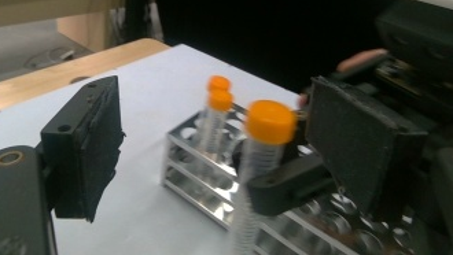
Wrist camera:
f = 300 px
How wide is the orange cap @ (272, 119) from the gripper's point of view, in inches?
around 0.8 in

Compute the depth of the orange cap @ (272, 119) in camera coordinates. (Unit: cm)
around 12.5 cm

